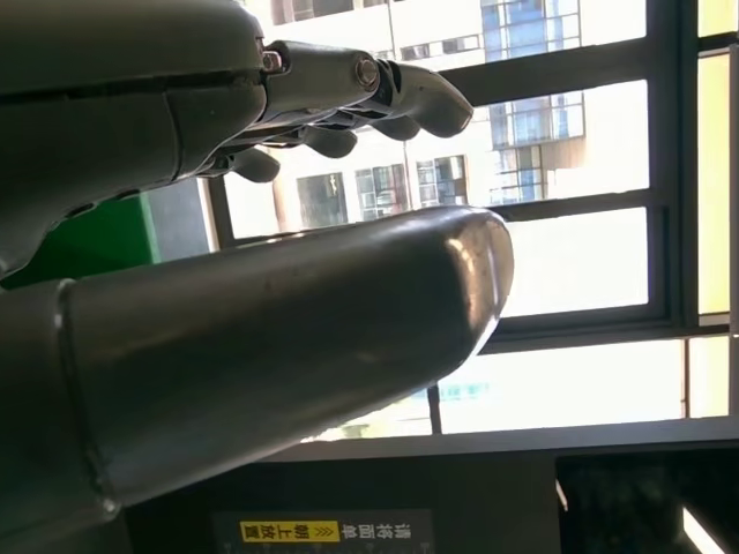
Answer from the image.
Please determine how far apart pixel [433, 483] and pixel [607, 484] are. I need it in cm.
14cm.
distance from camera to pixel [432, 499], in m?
0.44m.
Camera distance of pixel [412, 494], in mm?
443mm.
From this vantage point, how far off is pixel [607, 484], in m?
0.42m.
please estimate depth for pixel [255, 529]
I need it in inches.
19in.
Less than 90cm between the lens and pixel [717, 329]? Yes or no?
No.
